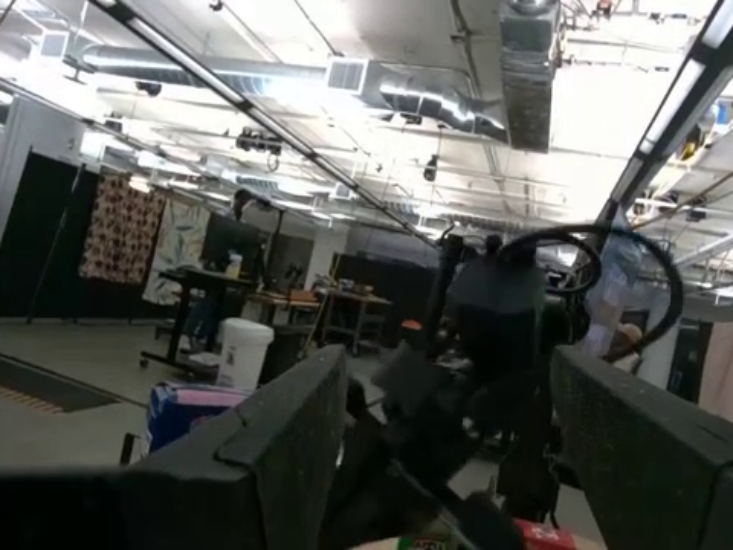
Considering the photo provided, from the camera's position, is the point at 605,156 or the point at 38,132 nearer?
the point at 605,156

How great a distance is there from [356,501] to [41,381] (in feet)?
13.246

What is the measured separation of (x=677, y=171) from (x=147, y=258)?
17.873ft

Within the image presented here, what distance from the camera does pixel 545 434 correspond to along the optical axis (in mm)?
690

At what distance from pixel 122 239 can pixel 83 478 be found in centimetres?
608.6

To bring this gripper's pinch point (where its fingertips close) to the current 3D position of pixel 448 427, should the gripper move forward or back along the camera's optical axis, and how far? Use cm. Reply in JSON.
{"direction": "forward", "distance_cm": 19.4}

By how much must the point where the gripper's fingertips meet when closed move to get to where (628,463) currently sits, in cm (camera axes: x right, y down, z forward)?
(2.2, 0.9, -3.5)

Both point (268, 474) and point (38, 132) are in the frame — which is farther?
point (38, 132)

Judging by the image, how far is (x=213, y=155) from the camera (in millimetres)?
5688

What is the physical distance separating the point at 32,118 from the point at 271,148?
87.44 inches

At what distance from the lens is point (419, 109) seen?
3.854m

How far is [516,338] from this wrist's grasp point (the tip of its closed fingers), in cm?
21.8

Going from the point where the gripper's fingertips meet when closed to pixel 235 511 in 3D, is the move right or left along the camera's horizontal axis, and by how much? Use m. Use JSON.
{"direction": "left", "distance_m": 0.033}

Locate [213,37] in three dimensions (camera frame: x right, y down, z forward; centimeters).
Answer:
(-118.5, -185.0, 395.6)

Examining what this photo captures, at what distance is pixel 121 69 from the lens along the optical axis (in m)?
4.370

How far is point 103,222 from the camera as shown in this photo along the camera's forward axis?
211.23 inches

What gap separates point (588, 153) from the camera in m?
4.200

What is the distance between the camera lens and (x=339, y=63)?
12.631 ft

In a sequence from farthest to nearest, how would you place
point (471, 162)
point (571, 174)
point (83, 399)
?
point (471, 162)
point (571, 174)
point (83, 399)

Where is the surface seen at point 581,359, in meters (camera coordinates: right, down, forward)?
(0.042, 0.016, 0.092)

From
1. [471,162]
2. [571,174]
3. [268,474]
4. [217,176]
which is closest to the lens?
[268,474]

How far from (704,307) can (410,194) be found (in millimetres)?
3346

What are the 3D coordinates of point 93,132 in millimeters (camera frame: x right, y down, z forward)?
(-2834, -1492, 5392)

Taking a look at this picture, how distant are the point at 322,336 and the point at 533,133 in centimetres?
306.0

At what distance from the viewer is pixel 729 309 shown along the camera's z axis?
15.758ft

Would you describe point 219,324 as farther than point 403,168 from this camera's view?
No

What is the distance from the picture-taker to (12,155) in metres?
4.894
